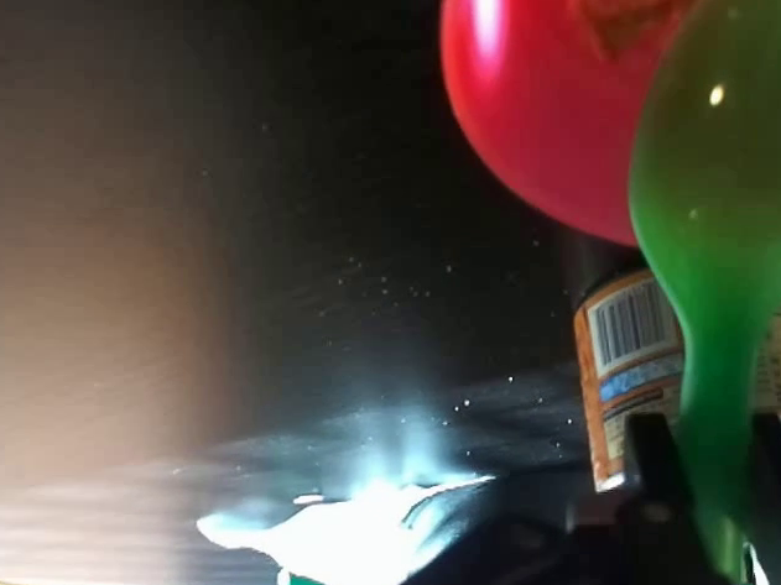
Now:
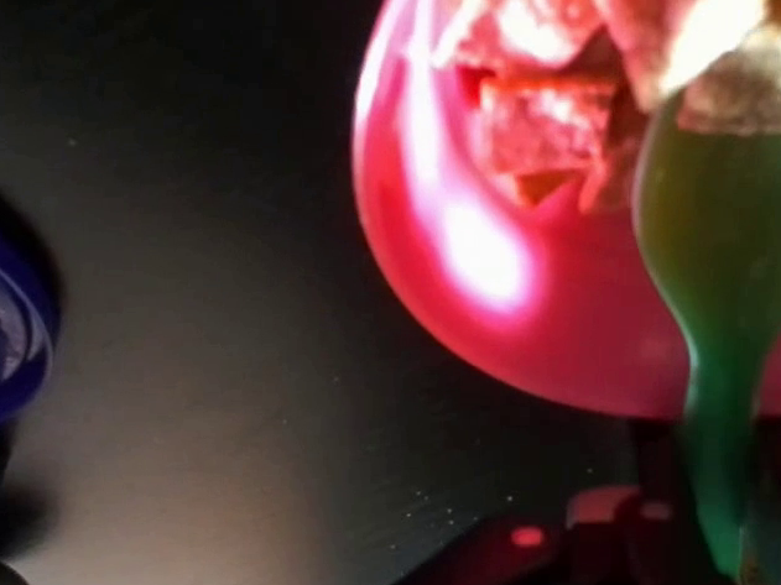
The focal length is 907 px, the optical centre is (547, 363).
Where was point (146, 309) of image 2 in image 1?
[32, 29]
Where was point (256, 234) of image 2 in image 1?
out of view
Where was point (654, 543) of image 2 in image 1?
on the gripper
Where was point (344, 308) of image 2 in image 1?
[275, 43]
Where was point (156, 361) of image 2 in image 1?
[49, 95]
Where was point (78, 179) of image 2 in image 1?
out of view
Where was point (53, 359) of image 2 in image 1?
out of view
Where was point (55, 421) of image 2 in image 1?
out of view
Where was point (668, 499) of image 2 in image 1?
on the gripper
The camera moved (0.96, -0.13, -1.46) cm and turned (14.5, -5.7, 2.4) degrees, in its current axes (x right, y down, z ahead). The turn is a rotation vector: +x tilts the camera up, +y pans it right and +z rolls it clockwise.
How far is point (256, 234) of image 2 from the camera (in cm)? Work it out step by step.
In image 1: out of view, so can't triangulate
Estimated depth ~ 17.9 cm
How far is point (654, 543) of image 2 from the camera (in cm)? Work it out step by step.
In image 1: it moves with the camera, so can't triangulate
Estimated depth ~ 11.8 cm
